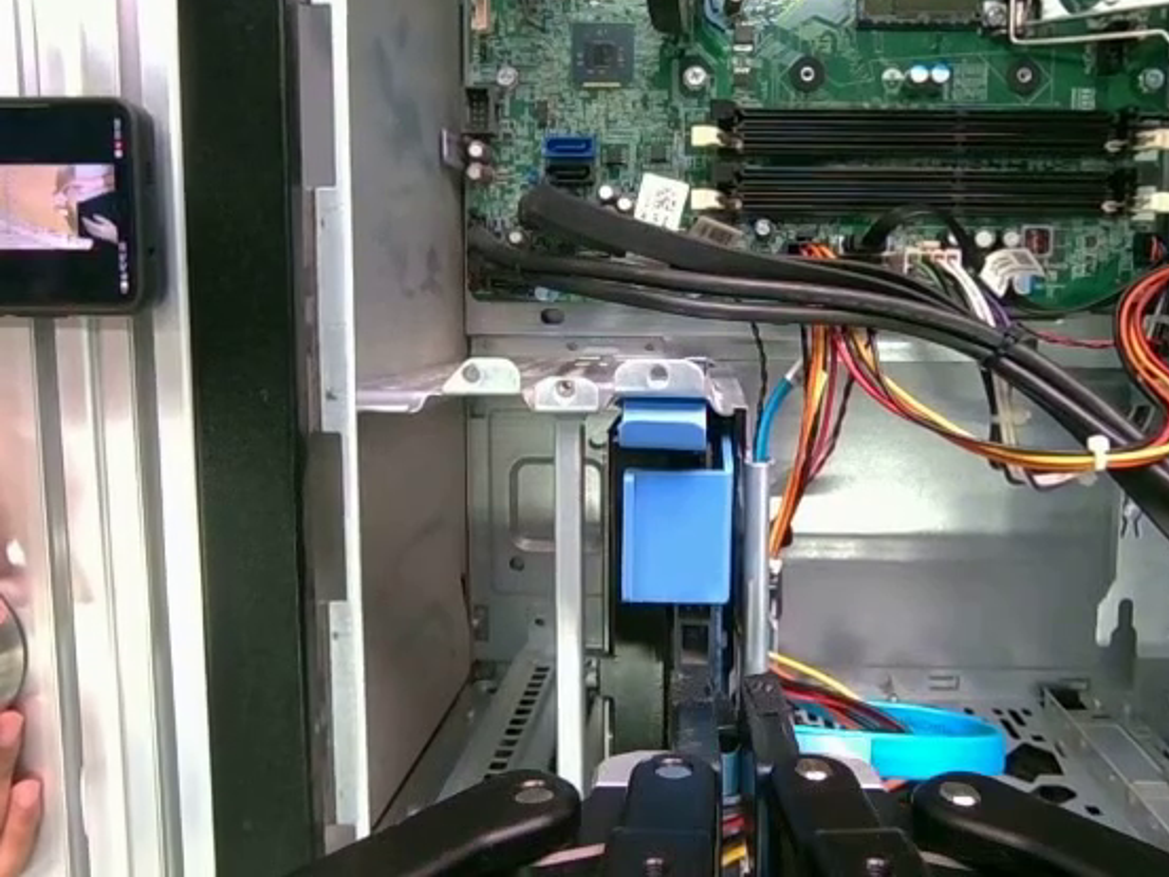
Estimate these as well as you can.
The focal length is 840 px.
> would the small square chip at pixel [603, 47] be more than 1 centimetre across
yes
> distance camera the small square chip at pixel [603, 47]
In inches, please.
11.5 inches
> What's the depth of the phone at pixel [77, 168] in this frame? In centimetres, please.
30.7 centimetres
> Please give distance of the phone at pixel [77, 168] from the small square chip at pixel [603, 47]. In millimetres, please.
201 millimetres
